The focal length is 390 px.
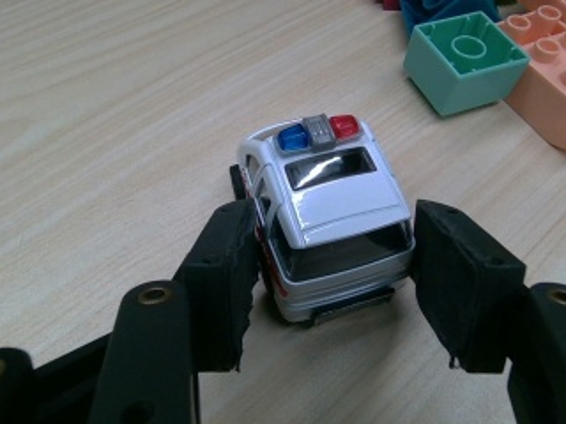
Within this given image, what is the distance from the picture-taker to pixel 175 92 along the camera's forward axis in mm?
162

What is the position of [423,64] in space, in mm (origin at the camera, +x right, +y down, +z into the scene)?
(55, -58, 147)

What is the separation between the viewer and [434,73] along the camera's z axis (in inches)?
5.62

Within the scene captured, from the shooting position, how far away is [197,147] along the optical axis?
147 mm

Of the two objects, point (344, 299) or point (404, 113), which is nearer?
point (344, 299)

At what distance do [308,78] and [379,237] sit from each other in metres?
0.099

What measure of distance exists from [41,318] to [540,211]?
0.164 meters

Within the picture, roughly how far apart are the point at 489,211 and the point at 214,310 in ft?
0.338

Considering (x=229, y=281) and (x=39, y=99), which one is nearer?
(x=229, y=281)

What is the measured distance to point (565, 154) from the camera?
141 mm

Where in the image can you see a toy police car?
[322, 216]

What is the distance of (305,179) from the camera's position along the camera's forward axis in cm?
8.9

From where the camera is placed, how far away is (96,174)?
0.463ft

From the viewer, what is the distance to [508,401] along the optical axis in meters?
0.098

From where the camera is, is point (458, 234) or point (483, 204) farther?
point (483, 204)

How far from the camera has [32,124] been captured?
0.154 meters

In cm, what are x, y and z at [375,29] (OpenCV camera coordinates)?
(4.5, -8.8, 18.2)

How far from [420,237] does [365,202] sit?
0.016m
